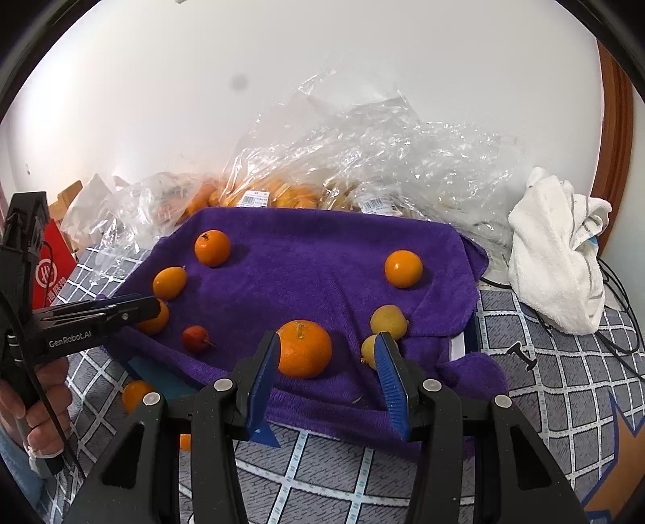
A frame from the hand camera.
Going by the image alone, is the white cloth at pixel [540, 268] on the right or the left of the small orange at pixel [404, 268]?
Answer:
right
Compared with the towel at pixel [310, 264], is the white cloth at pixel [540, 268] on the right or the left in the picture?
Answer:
right
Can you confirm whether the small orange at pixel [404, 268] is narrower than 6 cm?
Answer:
yes
